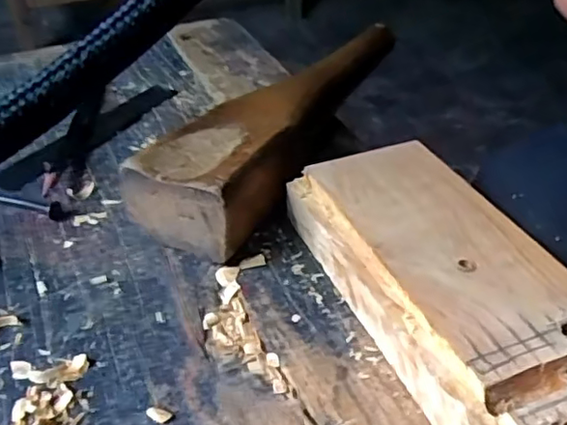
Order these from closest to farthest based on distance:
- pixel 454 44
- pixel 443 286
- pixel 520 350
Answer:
pixel 520 350, pixel 443 286, pixel 454 44

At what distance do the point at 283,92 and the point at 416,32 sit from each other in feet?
5.126

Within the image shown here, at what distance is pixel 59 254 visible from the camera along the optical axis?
32.3 cm

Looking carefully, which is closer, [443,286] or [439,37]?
[443,286]

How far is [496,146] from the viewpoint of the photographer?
131.1 centimetres

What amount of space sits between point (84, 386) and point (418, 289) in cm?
14.5

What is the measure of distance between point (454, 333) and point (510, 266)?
0.166 ft

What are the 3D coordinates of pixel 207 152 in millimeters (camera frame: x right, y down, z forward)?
(-40, -32, 322)

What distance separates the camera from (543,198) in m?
0.290

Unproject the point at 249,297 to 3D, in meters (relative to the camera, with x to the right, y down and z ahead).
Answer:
(-0.016, 0.041, 0.294)

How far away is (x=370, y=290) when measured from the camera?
10.27 inches

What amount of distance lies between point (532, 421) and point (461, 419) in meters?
0.023

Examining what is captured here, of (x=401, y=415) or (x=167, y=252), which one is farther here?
(x=167, y=252)

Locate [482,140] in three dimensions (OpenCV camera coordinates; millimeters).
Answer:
(424, -154, 1309)

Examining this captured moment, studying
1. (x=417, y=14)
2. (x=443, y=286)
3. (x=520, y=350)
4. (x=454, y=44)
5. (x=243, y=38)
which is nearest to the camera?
(x=520, y=350)

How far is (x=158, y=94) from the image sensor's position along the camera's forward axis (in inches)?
18.12

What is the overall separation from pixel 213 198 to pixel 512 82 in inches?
55.55

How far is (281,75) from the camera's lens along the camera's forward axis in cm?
49.6

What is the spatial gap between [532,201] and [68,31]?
1.669 meters

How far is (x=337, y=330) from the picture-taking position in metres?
0.276

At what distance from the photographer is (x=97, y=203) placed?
1.178 feet

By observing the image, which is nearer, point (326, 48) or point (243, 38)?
point (243, 38)

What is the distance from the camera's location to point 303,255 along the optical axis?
31.6cm
